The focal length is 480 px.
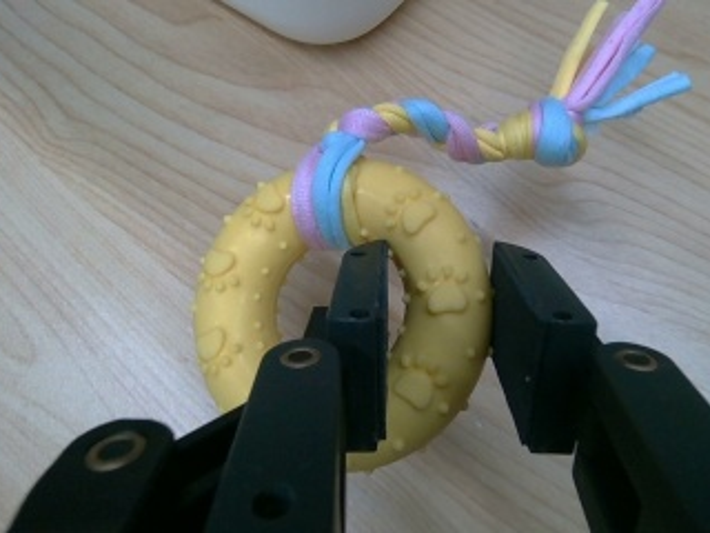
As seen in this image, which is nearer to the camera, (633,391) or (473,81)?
(633,391)

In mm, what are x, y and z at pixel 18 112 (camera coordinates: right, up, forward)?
(-124, 58, 191)

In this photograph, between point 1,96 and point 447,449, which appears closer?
point 447,449

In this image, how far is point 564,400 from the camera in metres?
0.074

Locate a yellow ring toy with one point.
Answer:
[438,294]

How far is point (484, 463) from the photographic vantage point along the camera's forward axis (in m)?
0.138

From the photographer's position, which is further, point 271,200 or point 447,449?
point 447,449

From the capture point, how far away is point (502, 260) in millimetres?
92

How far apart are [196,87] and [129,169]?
0.039m

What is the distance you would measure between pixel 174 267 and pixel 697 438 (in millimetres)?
152

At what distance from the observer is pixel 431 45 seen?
0.593ft

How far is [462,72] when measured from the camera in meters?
0.176

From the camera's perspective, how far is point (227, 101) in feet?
0.601

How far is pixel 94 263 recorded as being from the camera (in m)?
0.169

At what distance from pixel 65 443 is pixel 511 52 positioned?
0.199 metres

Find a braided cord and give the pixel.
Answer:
(453, 127)

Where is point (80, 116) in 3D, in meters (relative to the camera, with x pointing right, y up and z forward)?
(-0.101, 0.056, 0.188)

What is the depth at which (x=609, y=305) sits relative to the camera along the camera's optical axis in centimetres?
14.6

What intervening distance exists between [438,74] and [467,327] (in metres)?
0.119
